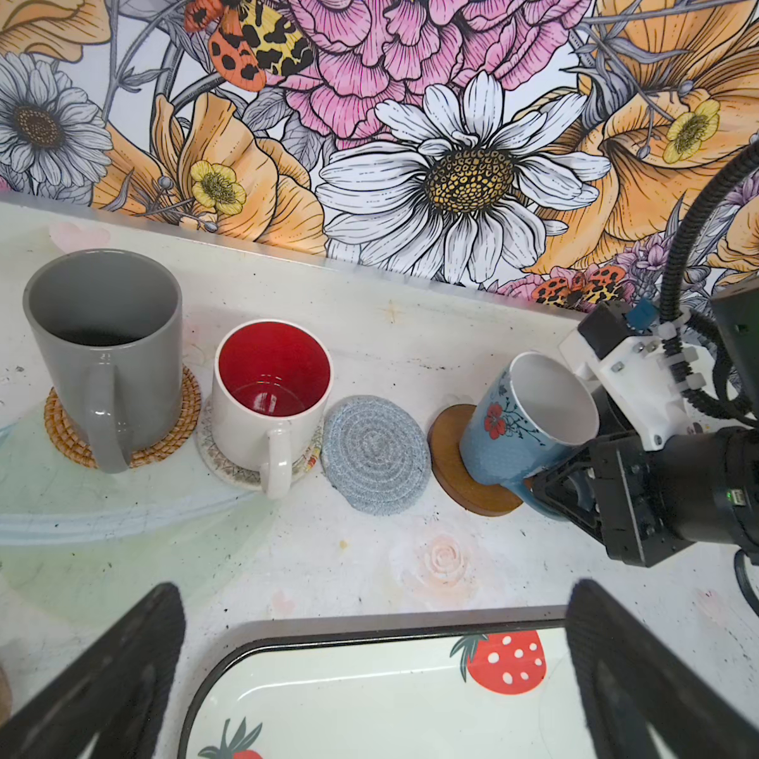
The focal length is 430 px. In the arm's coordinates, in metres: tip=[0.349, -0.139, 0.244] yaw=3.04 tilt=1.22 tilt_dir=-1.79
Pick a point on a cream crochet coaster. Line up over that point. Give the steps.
Cream crochet coaster: pixel (227, 469)
Spot straight below the gripper: (253, 720)
Gap right in the image ≈ -0.048 m
Gap up in the image ≈ 0.142 m
Image right, in the arm's axes = (cos(yaw), sin(yaw)) = (cos(3.04), sin(3.04)) = (-0.995, 0.101)
Image up, in the arm's axes = (-sin(yaw), cos(yaw)) = (-0.101, -0.995)
Move = gap right * image right + gap up * image up = -0.048 * (-0.995, 0.101) + 0.142 * (-0.101, -0.995) = (0.033, -0.146) m
New position = tip + move = (0.349, -0.139) + (0.033, -0.146) = (0.382, -0.285) m
Distance to move = sqrt(0.033^2 + (-0.146)^2) = 0.150 m
Lined up before the move (within 0.02 m)? 0.150 >= 0.02, so no
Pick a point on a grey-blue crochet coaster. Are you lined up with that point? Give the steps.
Grey-blue crochet coaster: pixel (376, 453)
Spot straight below the gripper: (253, 720)
Gap right in the image ≈ 0.074 m
Gap up in the image ≈ 0.178 m
Image right, in the arm's axes = (cos(yaw), sin(yaw)) = (cos(3.04), sin(3.04)) = (-0.995, 0.101)
Image up, in the arm's axes = (-sin(yaw), cos(yaw)) = (-0.101, -0.995)
Move = gap right * image right + gap up * image up = 0.074 * (-0.995, 0.101) + 0.178 * (-0.101, -0.995) = (-0.092, -0.170) m
New position = tip + move = (0.349, -0.139) + (-0.092, -0.170) = (0.257, -0.309) m
Distance to move = sqrt((-0.092)^2 + (-0.170)^2) = 0.193 m
Lined up (within 0.02 m)? 0.193 >= 0.02, so no
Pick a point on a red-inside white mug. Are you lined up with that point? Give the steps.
Red-inside white mug: pixel (271, 393)
Spot straight below the gripper: (253, 720)
Gap right in the image ≈ -0.026 m, ignoring height (the point only appears right of the landing spot because of the viewpoint)
Gap up in the image ≈ 0.203 m
Image right, in the arm's axes = (cos(yaw), sin(yaw)) = (cos(3.04), sin(3.04)) = (-0.995, 0.101)
Image up, in the arm's axes = (-sin(yaw), cos(yaw)) = (-0.101, -0.995)
Move = gap right * image right + gap up * image up = -0.026 * (-0.995, 0.101) + 0.203 * (-0.101, -0.995) = (0.005, -0.205) m
New position = tip + move = (0.349, -0.139) + (0.005, -0.205) = (0.354, -0.344) m
Distance to move = sqrt(0.005^2 + (-0.205)^2) = 0.205 m
Lined up (within 0.02 m)? 0.205 >= 0.02, so no
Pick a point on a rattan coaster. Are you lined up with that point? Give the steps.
Rattan coaster: pixel (167, 447)
Spot straight below the gripper: (253, 720)
Gap right in the image ≈ -0.094 m
Gap up in the image ≈ 0.154 m
Image right, in the arm's axes = (cos(yaw), sin(yaw)) = (cos(3.04), sin(3.04)) = (-0.995, 0.101)
Image up, in the arm's axes = (-sin(yaw), cos(yaw)) = (-0.101, -0.995)
Move = gap right * image right + gap up * image up = -0.094 * (-0.995, 0.101) + 0.154 * (-0.101, -0.995) = (0.078, -0.163) m
New position = tip + move = (0.349, -0.139) + (0.078, -0.163) = (0.427, -0.302) m
Distance to move = sqrt(0.078^2 + (-0.163)^2) = 0.181 m
Lined up (within 0.02 m)? 0.181 >= 0.02, so no
